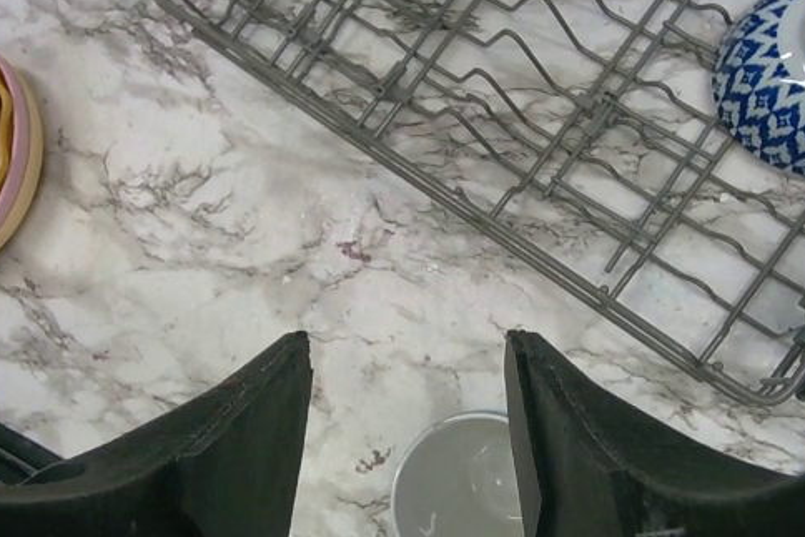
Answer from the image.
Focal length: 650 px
Q: How far away from the fingertips is the rack near (514,50)?
A. 20.9 inches B. 4.8 inches C. 7.8 inches D. 12.8 inches
A: D. 12.8 inches
Q: Tell me the distance from the camera to the mug near (436,494).
A. 22.1 inches B. 12.2 inches
A: B. 12.2 inches
